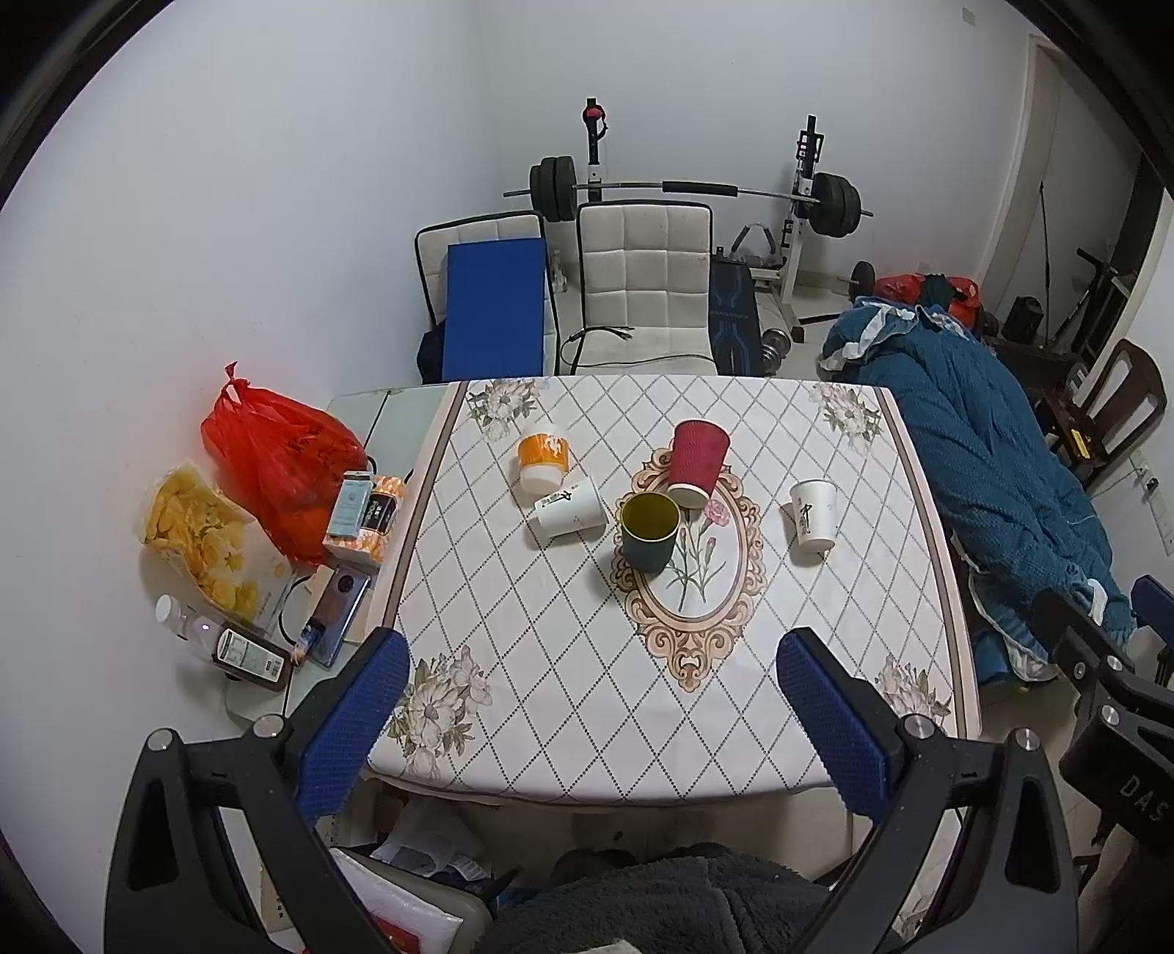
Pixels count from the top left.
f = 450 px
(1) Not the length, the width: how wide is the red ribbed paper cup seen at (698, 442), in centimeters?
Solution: The physical width of the red ribbed paper cup seen at (698, 442) comes out to 7.5 centimeters.
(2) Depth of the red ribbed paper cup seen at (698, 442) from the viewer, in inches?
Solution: In this image, the depth of the red ribbed paper cup seen at (698, 442) is roughly 25.2 inches.
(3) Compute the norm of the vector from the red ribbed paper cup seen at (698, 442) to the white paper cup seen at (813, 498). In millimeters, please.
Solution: The red ribbed paper cup seen at (698, 442) and the white paper cup seen at (813, 498) are 187 millimeters apart.
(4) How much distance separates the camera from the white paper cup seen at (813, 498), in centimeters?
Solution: The estimated depth of the white paper cup seen at (813, 498) from the camera is 58.8 centimeters.
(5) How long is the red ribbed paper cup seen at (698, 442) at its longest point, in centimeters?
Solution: A ruler laid along the red ribbed paper cup seen at (698, 442) would read about 13.4 centimeters.
